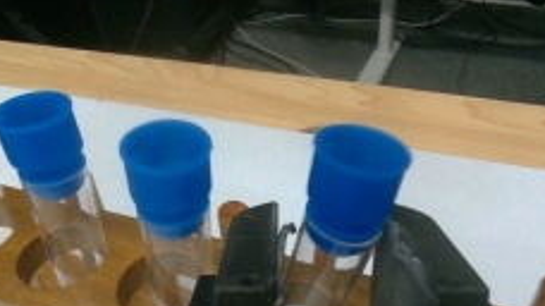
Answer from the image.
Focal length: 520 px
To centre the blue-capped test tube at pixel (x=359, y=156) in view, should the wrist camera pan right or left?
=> right
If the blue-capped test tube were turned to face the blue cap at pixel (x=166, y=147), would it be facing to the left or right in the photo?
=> left
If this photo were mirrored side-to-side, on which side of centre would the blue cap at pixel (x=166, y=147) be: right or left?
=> right
